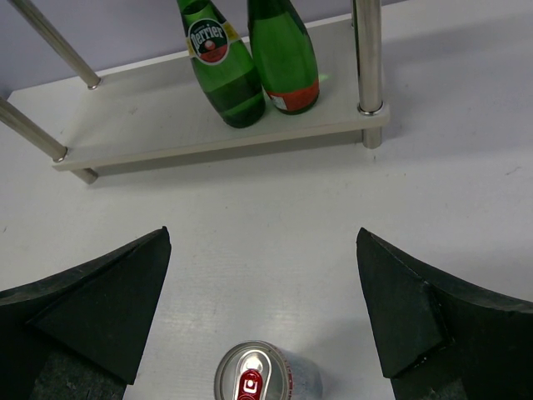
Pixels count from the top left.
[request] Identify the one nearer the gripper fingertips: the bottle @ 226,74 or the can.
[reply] can
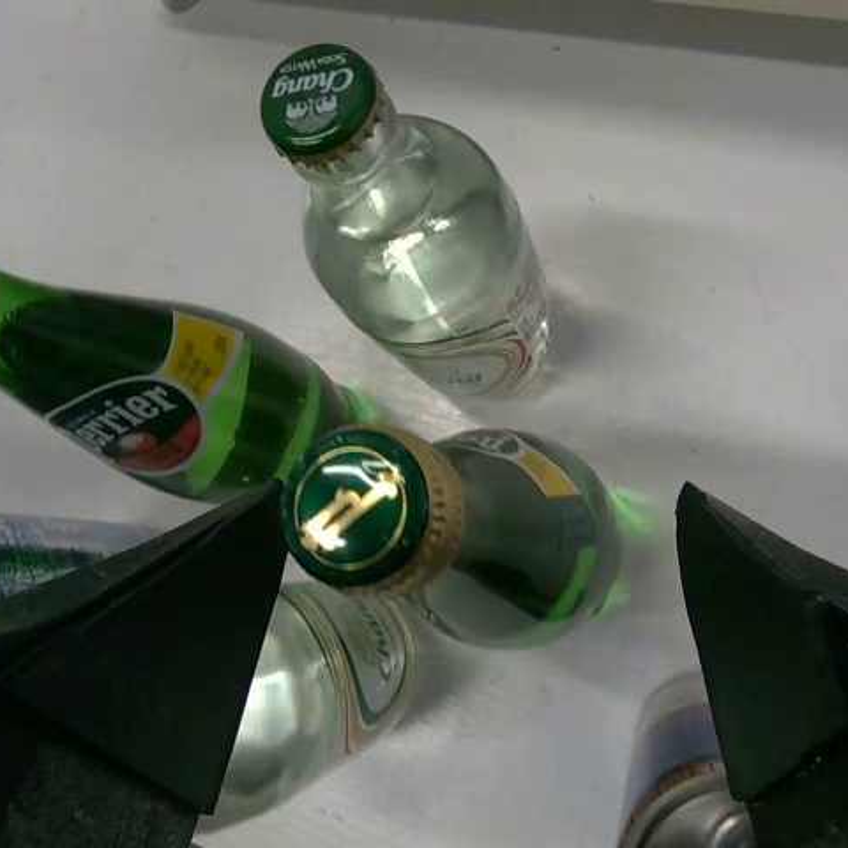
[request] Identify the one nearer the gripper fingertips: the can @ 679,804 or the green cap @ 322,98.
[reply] can
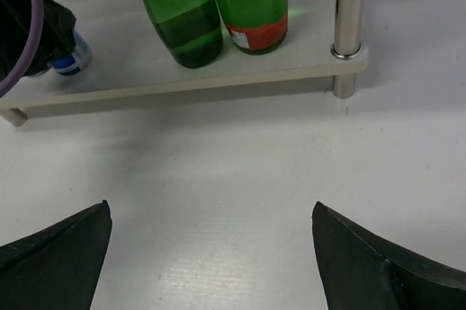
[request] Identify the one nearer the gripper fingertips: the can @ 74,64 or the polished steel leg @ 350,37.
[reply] polished steel leg
